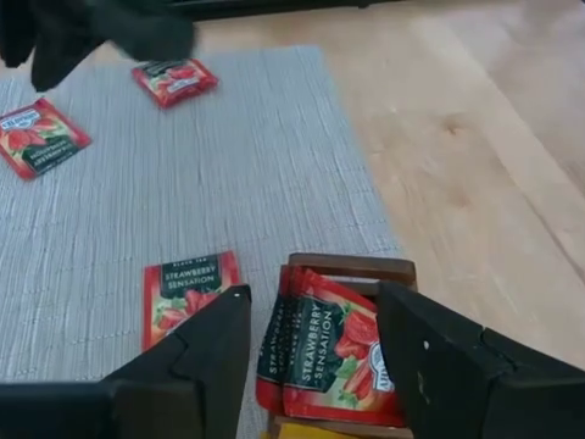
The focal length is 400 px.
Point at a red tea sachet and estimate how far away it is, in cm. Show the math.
Position in the image: (35, 138)
Opposite edges: (2, 155), (64, 116)
Size in pixels = √((64 − 2)² + (155 − 116)²) = 73 px
True size ≈ 6.2 cm
Depth = focal length × true size / size in pixels = 400 × 6.2 / 73 = 34.0 cm
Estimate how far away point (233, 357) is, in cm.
8.1
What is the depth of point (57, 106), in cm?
37.3
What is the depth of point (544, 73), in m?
0.405
